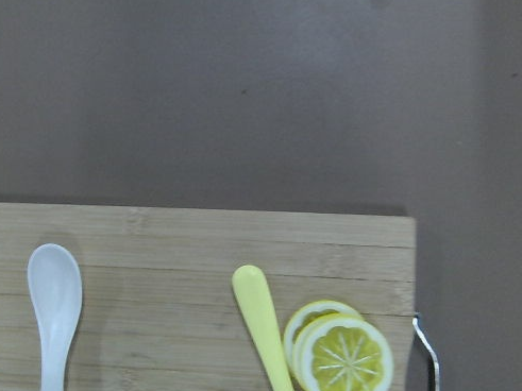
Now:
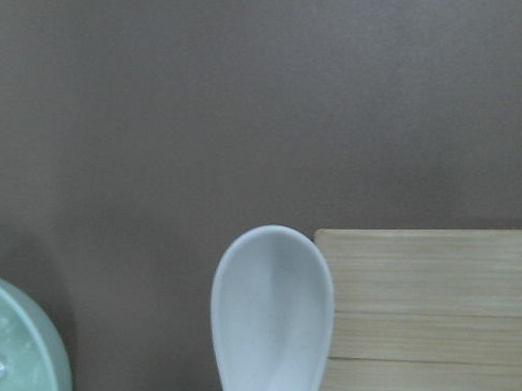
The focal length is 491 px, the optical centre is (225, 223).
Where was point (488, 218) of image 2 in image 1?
[58, 196]
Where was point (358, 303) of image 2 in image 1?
out of view
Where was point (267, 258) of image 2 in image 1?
out of view
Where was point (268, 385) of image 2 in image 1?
out of view
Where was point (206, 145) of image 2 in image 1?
out of view
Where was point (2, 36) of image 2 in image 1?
out of view
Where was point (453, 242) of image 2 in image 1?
[24, 212]
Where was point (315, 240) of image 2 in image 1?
out of view
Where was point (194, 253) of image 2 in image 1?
out of view
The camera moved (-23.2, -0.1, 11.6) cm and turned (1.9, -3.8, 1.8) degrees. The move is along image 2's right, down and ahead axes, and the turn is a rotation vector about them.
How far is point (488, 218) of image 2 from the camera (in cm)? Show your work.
Match in image 1: (58, 196)
Lens distortion: small
With the camera's turn undone = (58, 196) rotated by (-1.9, 3.8, -1.8) degrees = (93, 217)
Shift in x = 93 - 488 = -395 px
Pixels from centre = 93 - 225 = -132 px
Depth = (focal length * move right - pixels from centre * move ahead) / shift = (491 * (-23.2) - (-132) * 11.6) / (-395) = (-11391.2 - (-1531.2)) / (-395) = -9860 / (-395) = 25.0 cm
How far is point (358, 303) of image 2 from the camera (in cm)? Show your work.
Match in image 1: out of view, so can't triangulate
Depth ≈ 24.8 cm
